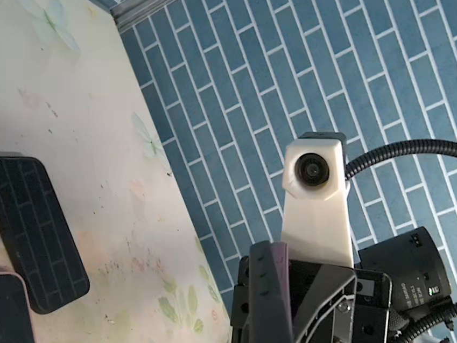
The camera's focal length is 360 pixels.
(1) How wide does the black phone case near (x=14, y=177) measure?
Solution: 2.6 inches
